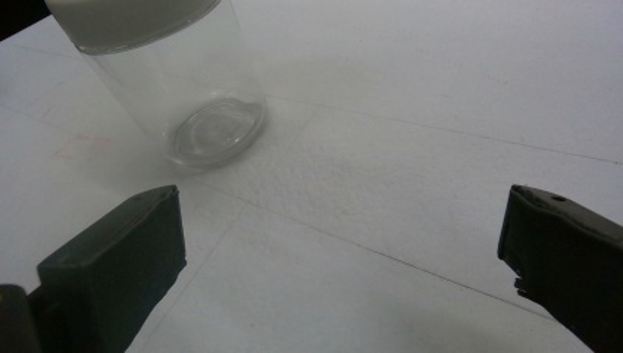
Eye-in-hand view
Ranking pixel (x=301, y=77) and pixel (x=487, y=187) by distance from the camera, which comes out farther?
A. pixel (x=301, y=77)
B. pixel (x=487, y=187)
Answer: A.
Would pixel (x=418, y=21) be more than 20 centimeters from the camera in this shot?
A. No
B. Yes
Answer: B.
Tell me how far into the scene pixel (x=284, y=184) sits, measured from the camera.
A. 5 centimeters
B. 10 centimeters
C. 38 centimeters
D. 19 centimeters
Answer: D.
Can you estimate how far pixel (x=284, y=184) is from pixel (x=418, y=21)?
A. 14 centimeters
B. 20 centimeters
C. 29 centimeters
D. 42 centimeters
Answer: B.
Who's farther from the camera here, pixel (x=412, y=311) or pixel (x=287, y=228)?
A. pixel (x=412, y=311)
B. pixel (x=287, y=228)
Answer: B.
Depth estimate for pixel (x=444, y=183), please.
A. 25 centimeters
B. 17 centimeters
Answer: B.
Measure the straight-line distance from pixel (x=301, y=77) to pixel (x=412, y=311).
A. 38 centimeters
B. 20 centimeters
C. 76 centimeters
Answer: B.
